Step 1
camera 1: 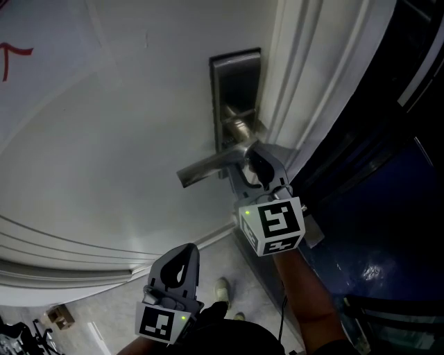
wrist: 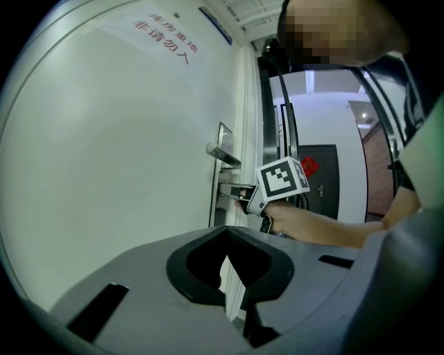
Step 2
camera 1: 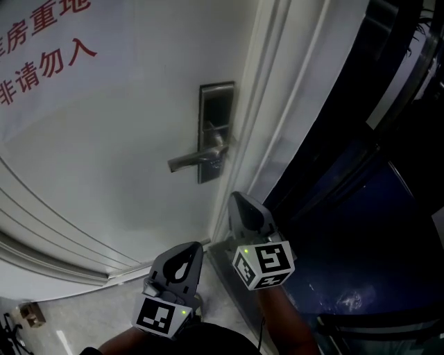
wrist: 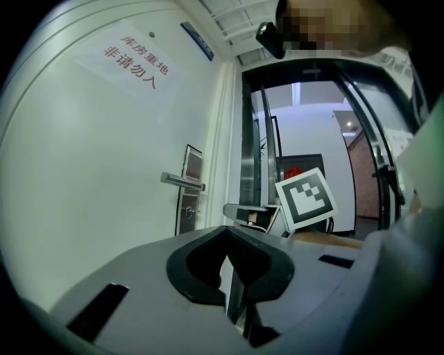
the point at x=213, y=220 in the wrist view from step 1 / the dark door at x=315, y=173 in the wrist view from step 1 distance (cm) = 341.9
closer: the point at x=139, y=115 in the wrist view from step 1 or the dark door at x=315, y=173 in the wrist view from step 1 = point at x=139, y=115 in the wrist view from step 1
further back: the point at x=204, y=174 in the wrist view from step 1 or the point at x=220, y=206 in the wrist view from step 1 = point at x=220, y=206 in the wrist view from step 1
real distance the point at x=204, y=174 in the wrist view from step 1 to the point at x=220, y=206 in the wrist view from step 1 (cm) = 11.0
